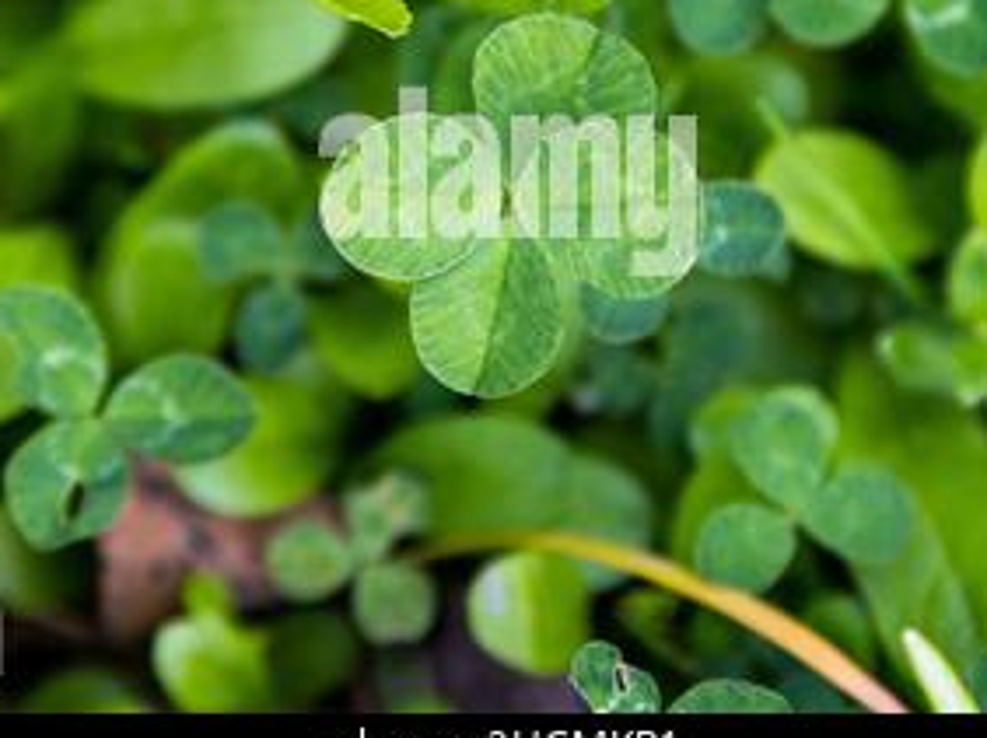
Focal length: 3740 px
Operator: Looking at the picture, what's the actual width of the shamrock at pixel [99, 428], in cm? Format: JSON
Robot: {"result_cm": 2.1}
